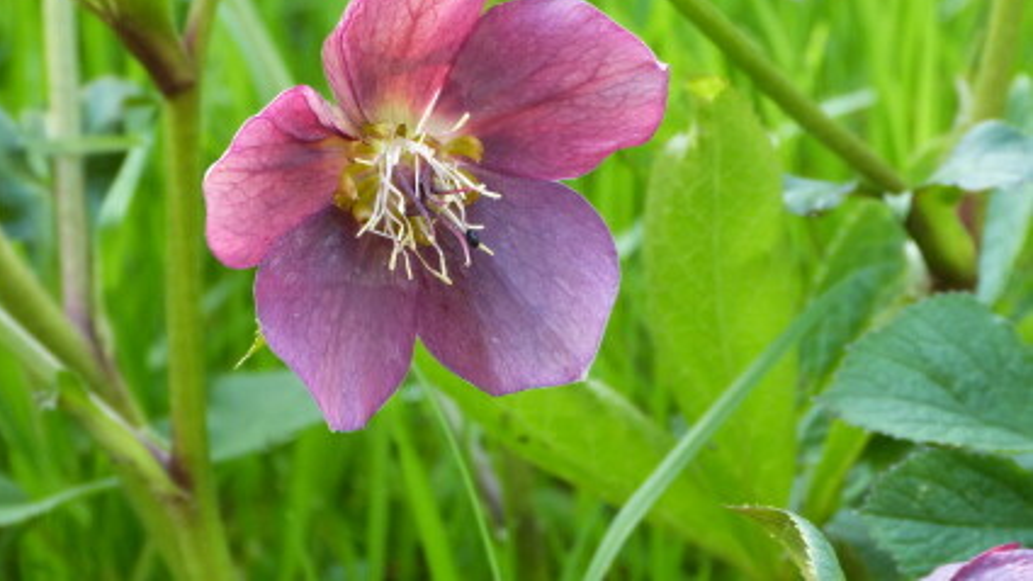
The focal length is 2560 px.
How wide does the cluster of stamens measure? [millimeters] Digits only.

22

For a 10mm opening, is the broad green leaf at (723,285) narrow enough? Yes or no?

No

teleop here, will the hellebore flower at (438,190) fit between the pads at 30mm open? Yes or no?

No

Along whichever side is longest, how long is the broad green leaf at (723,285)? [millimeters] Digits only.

69

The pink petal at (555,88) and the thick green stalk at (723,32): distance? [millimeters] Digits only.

48

